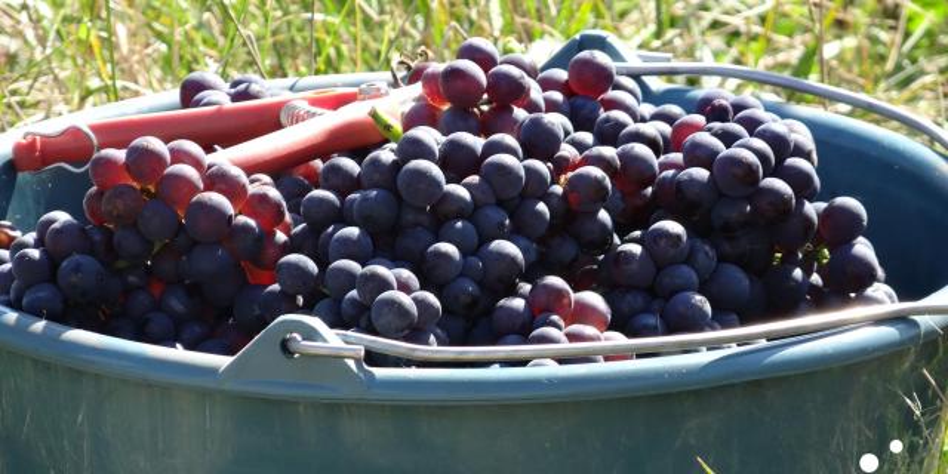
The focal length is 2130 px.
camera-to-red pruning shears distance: 0.702 m
